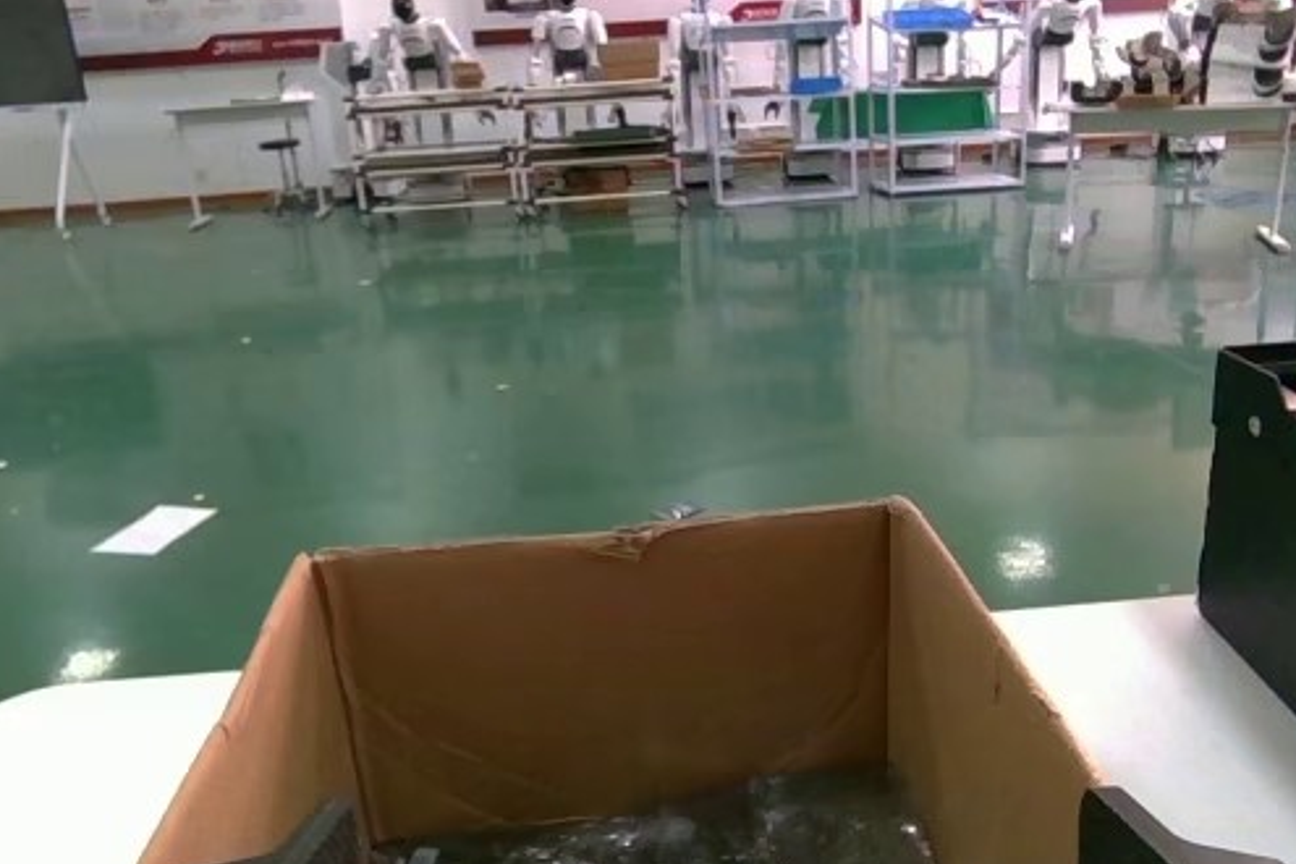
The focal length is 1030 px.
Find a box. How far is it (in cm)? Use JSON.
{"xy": [582, 676], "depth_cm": 42.2}
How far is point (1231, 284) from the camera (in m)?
4.096
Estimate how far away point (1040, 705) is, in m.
0.283
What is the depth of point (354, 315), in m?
4.307
